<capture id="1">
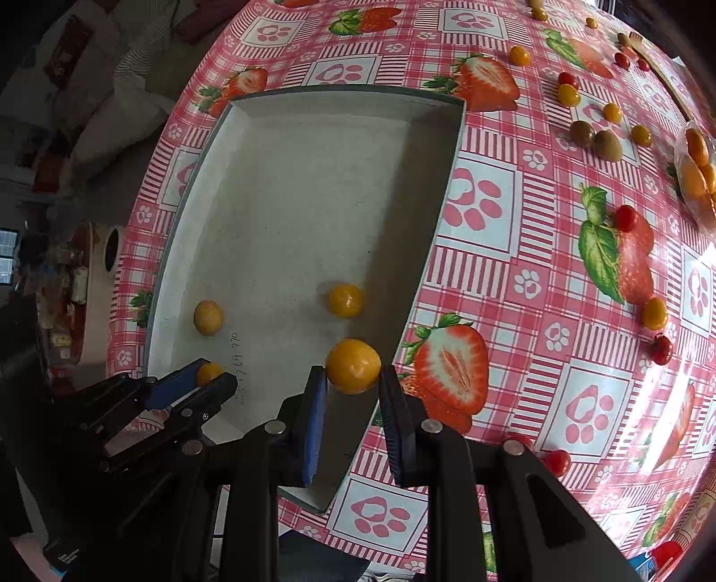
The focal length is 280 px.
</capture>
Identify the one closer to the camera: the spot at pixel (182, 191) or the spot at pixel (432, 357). spot at pixel (432, 357)
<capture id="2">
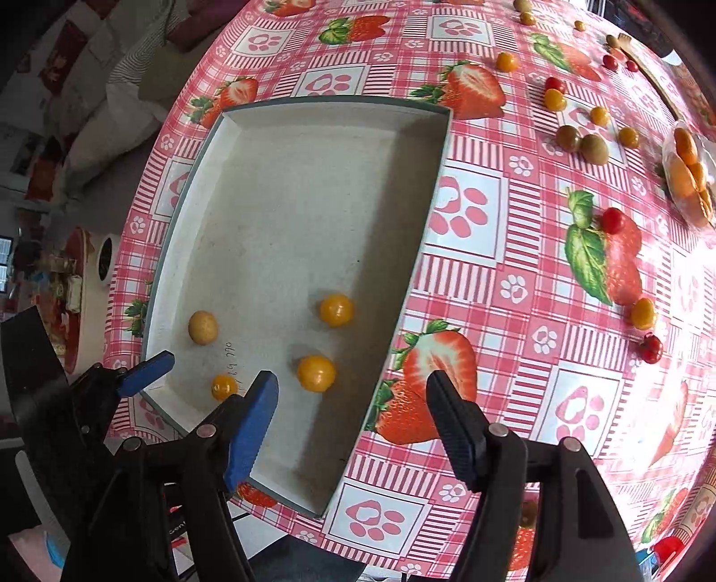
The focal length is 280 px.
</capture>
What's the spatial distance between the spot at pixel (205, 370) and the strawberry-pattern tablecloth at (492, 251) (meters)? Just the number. 0.248
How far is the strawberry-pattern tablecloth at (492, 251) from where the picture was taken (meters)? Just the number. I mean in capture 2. 0.162
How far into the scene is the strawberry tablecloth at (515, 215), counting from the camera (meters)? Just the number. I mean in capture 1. 0.153
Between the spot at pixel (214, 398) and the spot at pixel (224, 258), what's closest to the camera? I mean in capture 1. spot at pixel (214, 398)
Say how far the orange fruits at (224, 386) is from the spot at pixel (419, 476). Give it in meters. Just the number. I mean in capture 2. 0.159
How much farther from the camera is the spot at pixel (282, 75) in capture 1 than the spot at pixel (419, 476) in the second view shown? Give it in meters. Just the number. 0.051
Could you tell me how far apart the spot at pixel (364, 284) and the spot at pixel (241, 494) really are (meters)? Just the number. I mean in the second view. 0.227
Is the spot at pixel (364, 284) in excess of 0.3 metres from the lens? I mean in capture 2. No.
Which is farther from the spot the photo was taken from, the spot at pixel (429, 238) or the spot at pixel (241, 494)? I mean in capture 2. spot at pixel (241, 494)
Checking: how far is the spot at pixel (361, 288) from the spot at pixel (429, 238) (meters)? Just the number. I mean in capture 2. 0.056
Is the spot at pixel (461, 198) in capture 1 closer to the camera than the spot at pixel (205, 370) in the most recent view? Yes.
